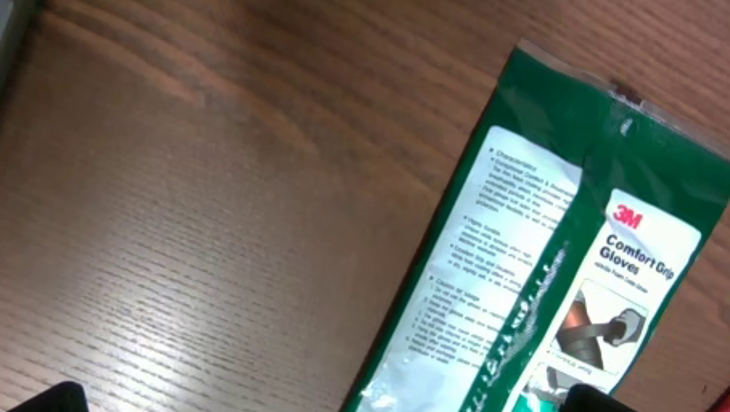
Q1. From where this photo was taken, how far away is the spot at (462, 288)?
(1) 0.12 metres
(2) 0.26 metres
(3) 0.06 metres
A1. 2

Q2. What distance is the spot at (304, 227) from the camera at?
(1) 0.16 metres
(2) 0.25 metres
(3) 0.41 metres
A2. 2

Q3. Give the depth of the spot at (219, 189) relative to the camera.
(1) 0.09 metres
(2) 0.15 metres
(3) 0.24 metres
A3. 3

